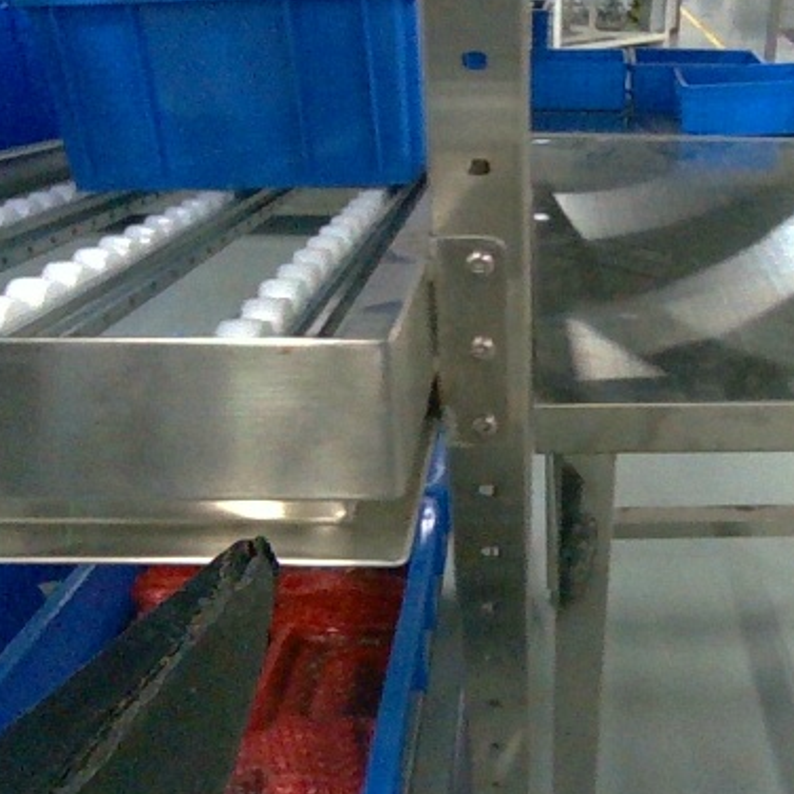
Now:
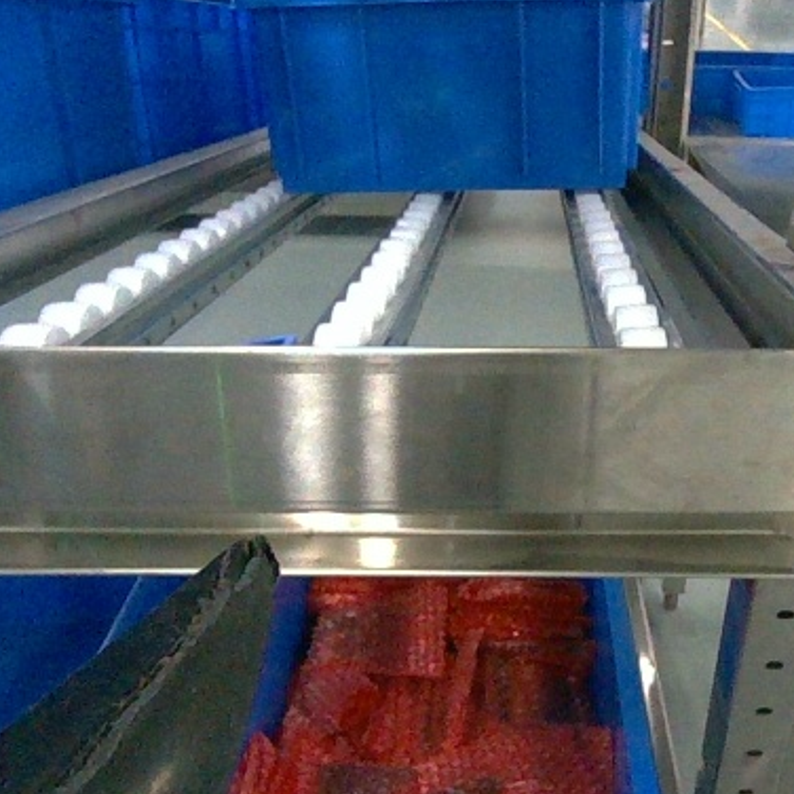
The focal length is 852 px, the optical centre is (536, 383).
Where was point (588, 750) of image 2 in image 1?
[360, 743]
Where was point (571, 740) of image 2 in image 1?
[348, 732]
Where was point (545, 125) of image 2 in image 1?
[324, 122]
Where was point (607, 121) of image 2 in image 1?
[382, 118]
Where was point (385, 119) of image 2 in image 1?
[166, 117]
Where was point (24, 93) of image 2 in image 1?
out of view
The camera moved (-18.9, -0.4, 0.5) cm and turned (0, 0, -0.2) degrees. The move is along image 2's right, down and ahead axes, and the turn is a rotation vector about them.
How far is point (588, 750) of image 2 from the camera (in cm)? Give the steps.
In image 1: (360, 743)
Lens distortion: small
With the camera's turn undone = (360, 743) rotated by (0, 0, 0.2) degrees = (359, 742)
Disparity in x = 359 − 588 = -229 px
Pixels from centre = 359 − 536 = -177 px
Depth = (focal length × move right − pixels from centre × move ahead) ÷ disparity = (852 × (-18.9) − (-177) × 0.5) ÷ (-229) = (-16102.8 − (-88.5)) ÷ (-229) = -16014.3 ÷ (-229) = 69.9 cm
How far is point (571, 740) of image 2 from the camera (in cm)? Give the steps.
In image 1: (348, 732)
Lens distortion: small
With the camera's turn undone = (348, 732) rotated by (0, 0, 0.2) degrees = (347, 731)
Disparity in x = 347 − 571 = -224 px
Pixels from centre = 347 − 536 = -189 px
Depth = (focal length × move right − pixels from centre × move ahead) ÷ disparity = (852 × (-18.9) − (-189) × 0.5) ÷ (-224) = (-16102.8 − (-94.5)) ÷ (-224) = -16008.3 ÷ (-224) = 71.5 cm
